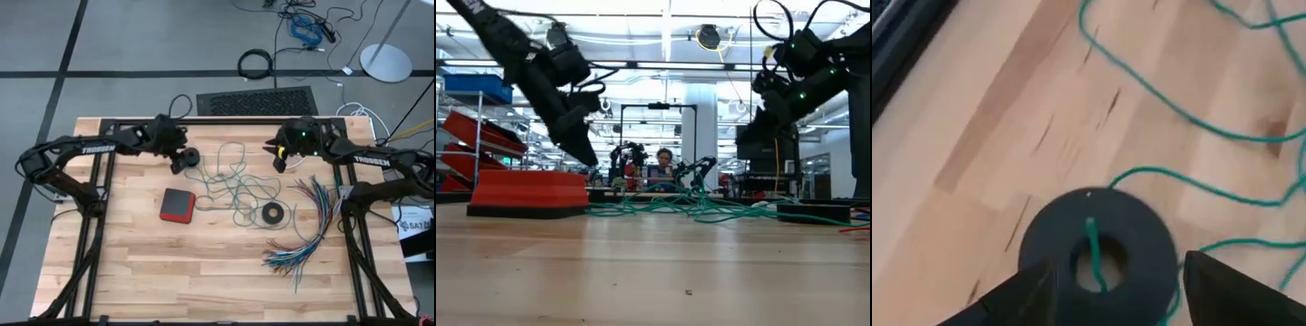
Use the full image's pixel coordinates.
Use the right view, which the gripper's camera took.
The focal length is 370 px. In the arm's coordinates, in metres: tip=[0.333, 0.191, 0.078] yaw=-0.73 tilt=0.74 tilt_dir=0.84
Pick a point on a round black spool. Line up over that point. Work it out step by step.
Round black spool: pixel (1097, 268)
Where the gripper would land: (1118, 292)
Error right in the picture ≈ -0.008 m
Error up in the picture ≈ 0.012 m
Picture right, in the arm's axes = (cos(yaw), sin(yaw)) = (cos(-0.73), sin(-0.73)) = (0.745, -0.667)
Picture up, in the arm's axes = (-sin(yaw), cos(yaw)) = (0.667, 0.745)
Move = error right × picture right + error up × picture up = -0.008 × (0.745, -0.667) + 0.012 × (0.667, 0.745) = (0.002, 0.014) m
Goal = tip + move = (0.333, 0.191) + (0.002, 0.014) = (0.335, 0.205) m
Distance to move = √(0.002² + 0.014²) = 0.014 m
Lined up before the move (within 0.02 m)? 0.014 < 0.02, so yes
